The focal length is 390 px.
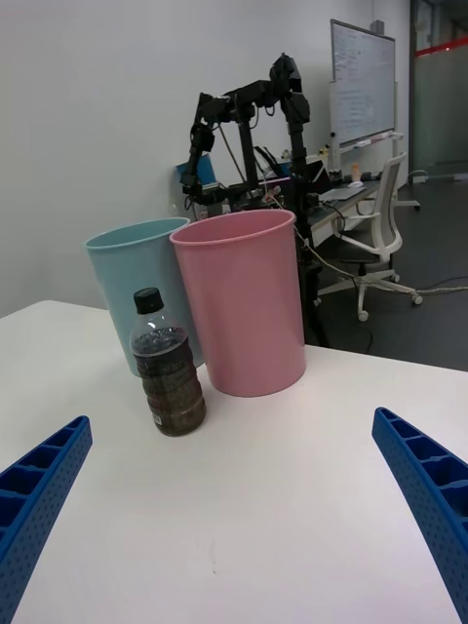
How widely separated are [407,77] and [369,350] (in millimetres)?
5529

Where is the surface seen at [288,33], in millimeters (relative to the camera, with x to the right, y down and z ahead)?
(438, -2124, 2850)

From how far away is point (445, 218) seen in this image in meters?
4.081

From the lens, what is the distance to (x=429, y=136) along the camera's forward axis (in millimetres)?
5900

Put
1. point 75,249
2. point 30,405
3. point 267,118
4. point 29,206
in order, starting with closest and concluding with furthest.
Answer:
point 30,405 < point 29,206 < point 75,249 < point 267,118

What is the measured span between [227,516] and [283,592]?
8.5cm

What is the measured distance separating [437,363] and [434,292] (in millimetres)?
864

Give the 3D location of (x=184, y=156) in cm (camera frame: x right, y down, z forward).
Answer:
(-25.8, -90.6, 217.9)

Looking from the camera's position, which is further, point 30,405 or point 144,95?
point 144,95

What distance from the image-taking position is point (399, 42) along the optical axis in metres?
5.027

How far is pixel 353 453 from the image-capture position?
15.85 inches

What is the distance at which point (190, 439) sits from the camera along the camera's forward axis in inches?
18.39

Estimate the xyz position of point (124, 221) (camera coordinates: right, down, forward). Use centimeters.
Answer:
(-52.9, -46.7, 191.6)

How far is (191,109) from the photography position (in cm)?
217.3

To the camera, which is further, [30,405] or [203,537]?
[30,405]

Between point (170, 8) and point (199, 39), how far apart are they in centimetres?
23.1

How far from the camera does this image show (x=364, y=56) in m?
3.454

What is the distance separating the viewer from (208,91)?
2.252 metres

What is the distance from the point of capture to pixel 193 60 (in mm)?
2130

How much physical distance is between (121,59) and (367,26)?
3705mm

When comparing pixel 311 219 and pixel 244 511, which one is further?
pixel 311 219

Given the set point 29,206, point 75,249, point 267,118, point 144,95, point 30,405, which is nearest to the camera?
point 30,405

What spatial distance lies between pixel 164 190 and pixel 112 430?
180.2 centimetres
